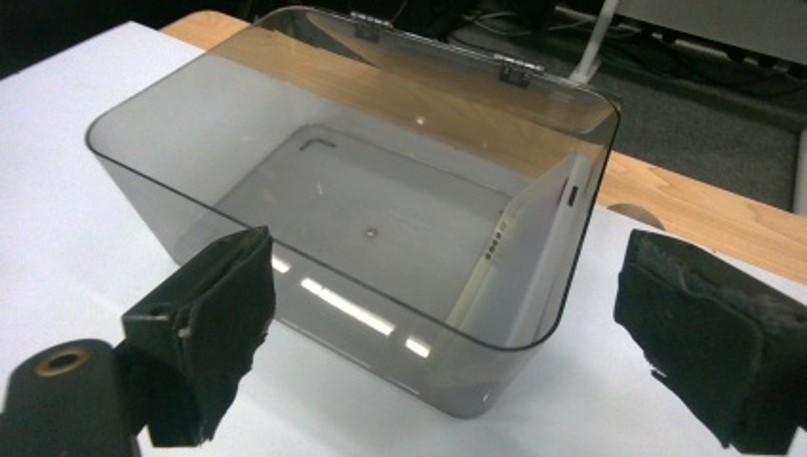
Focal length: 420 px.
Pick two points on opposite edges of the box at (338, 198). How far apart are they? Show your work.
True size ≈ 18.8 cm
Edges: (278, 313), (421, 40)
Size in pixels = √((421 − 278)² + (313 − 40)²) = 308 px
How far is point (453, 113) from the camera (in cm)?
28.8
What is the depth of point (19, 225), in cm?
28.1
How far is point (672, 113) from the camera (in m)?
1.42
